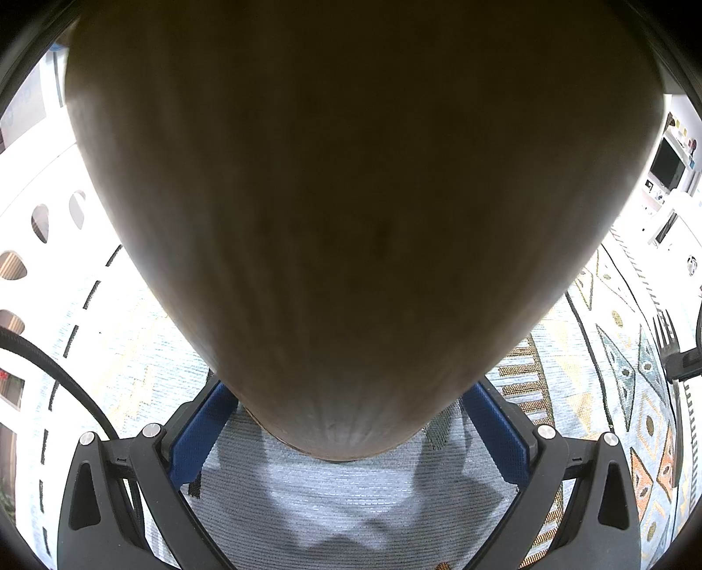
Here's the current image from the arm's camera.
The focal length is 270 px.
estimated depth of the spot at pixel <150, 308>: 119 millimetres
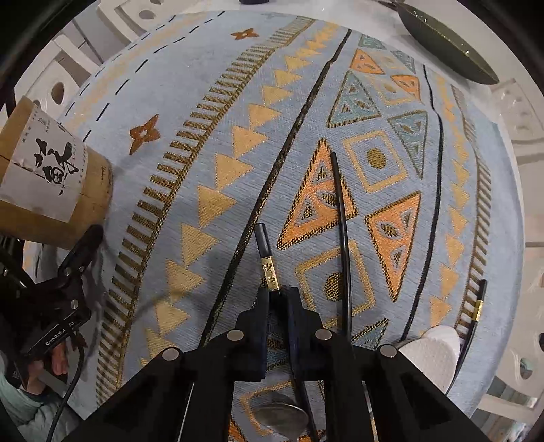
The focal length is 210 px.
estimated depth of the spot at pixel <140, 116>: 145 millimetres
